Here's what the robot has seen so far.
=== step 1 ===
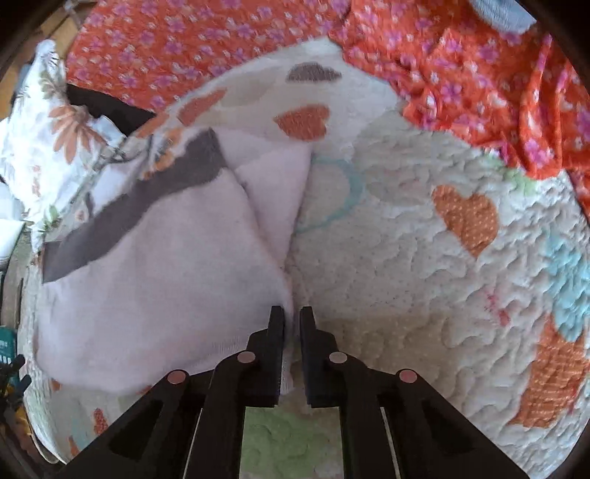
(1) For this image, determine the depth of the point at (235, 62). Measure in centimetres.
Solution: 31.8 centimetres
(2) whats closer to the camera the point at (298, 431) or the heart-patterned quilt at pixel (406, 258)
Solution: the point at (298, 431)
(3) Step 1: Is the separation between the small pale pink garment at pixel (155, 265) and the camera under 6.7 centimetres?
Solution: no
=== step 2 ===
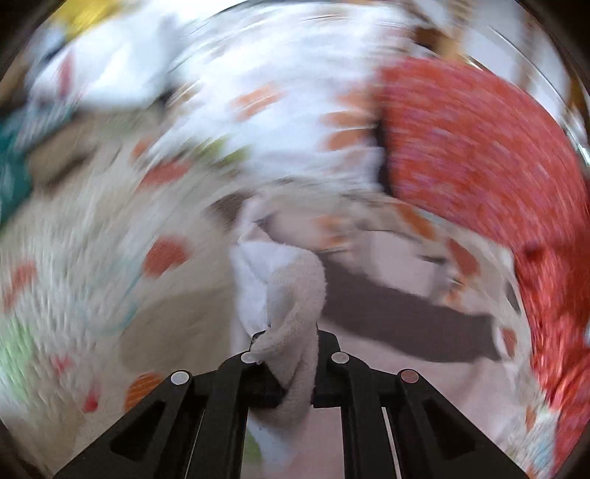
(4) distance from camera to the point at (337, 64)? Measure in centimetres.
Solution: 25.9 centimetres
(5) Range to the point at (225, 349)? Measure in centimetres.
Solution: 17.8 centimetres
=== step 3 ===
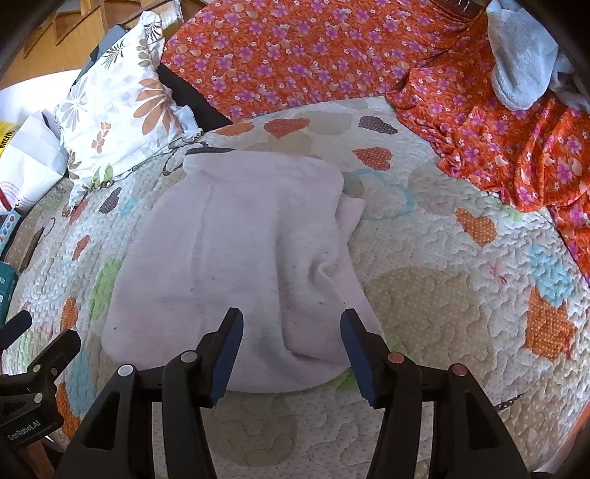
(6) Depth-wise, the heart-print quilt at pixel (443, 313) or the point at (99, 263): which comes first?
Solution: the heart-print quilt at pixel (443, 313)
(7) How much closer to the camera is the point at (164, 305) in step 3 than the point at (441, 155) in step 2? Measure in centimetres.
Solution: 20.8 centimetres
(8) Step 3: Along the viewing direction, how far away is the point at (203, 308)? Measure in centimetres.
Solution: 14.5 centimetres
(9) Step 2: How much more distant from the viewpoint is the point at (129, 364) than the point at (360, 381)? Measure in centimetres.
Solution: 8.0 centimetres
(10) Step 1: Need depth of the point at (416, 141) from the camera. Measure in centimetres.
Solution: 16.1 centimetres
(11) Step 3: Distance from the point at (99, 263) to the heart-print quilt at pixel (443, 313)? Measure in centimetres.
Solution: 42.9 centimetres
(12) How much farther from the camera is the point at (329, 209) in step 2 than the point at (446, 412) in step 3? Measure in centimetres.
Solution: 28.6 centimetres
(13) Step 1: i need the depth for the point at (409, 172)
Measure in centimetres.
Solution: 15.2 centimetres
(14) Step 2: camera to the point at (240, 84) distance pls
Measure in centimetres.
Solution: 30.5 centimetres
